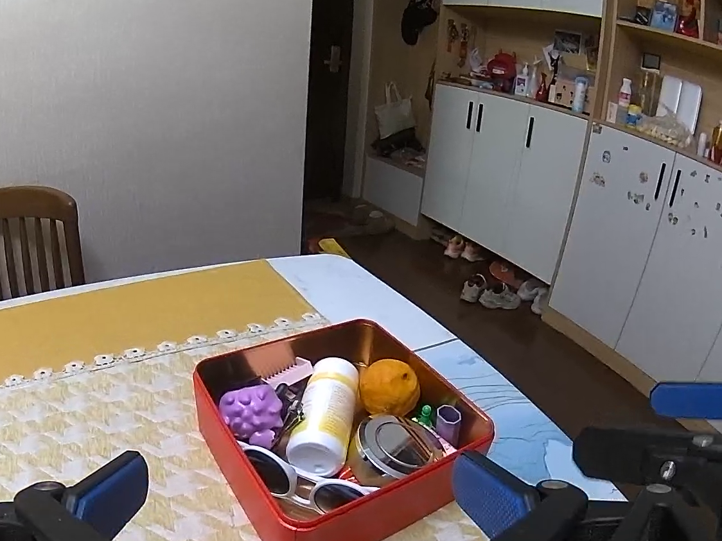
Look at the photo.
1. To be placed on the red tin at 374,516, does the white bottle have to go down or up in the frame?
[A] up [B] down
B
2. Is the white bottle narrow enough to fit between gripper fingers that open to 9 centimeters?
[A] No [B] Yes
B
